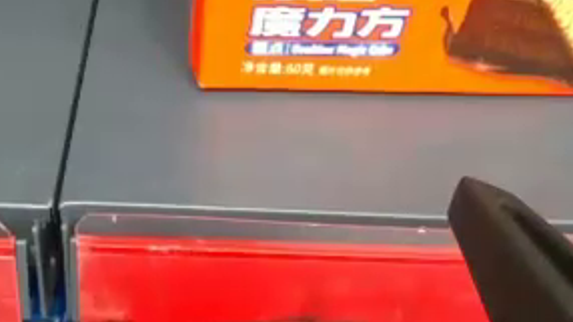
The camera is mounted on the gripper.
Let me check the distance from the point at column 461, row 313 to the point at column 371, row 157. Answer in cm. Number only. 5.8
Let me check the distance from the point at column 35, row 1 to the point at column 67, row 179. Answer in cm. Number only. 10.3
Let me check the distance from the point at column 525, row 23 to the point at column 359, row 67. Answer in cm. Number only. 5.4
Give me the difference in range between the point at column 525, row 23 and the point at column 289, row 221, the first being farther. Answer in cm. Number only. 3.4
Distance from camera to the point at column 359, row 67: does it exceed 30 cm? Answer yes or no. No
